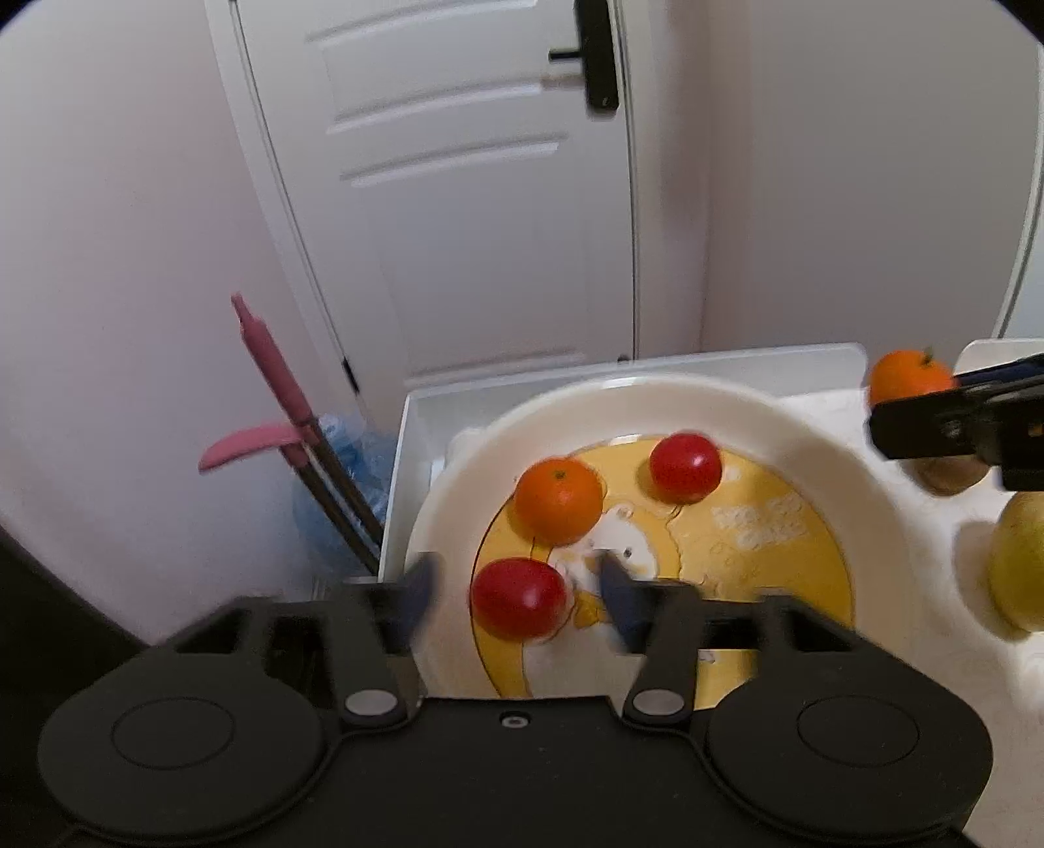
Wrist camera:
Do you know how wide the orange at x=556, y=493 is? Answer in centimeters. 3.6 centimeters
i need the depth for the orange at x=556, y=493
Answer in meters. 0.189 meters
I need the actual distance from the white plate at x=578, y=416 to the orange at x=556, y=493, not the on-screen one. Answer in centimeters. 5.7 centimeters
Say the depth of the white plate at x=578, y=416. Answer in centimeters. 23.3 centimeters
